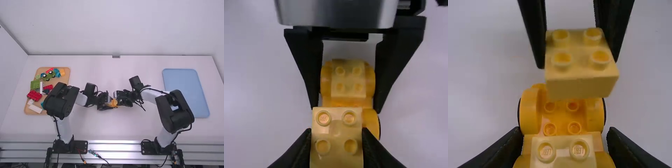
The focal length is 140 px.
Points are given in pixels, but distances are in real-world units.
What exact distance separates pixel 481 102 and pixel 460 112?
0.062 feet

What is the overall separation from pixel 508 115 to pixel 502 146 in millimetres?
58

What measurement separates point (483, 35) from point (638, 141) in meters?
0.22

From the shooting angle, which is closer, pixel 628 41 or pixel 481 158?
pixel 481 158

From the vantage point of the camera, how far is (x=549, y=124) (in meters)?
0.09

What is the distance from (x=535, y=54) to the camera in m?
0.07

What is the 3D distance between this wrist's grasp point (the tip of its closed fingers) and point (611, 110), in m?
0.05

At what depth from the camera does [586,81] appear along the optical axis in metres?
0.06

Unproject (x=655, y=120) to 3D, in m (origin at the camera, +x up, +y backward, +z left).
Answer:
(-0.030, -0.115, -0.078)

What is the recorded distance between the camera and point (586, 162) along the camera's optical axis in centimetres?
6.7

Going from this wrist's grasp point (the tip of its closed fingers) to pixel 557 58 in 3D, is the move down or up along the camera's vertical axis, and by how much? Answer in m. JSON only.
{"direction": "up", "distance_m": 0.047}

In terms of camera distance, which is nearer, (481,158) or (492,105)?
(481,158)

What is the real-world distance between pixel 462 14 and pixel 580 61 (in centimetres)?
25.6

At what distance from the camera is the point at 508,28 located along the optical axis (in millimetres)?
194

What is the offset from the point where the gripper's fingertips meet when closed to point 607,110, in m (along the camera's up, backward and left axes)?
(0.012, -0.026, -0.039)

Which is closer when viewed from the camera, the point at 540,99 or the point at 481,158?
the point at 481,158

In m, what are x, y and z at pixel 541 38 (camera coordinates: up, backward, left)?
(0.022, -0.064, 0.010)

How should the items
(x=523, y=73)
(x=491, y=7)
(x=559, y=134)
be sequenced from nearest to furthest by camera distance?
(x=559, y=134)
(x=523, y=73)
(x=491, y=7)

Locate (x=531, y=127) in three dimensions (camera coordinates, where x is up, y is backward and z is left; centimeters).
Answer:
(-2.7, -8.7, 2.0)

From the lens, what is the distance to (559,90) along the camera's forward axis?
0.07 m

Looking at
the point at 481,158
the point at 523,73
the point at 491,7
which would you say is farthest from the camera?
the point at 491,7

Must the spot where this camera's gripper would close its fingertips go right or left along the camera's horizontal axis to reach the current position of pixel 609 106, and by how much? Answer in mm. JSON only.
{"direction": "right", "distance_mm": 42}

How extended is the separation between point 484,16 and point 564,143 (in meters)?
0.24

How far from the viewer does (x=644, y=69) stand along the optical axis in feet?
0.48

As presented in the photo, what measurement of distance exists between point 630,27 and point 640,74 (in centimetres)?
8.2

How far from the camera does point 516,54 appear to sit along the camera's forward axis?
6.42 inches

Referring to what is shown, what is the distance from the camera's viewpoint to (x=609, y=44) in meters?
0.07
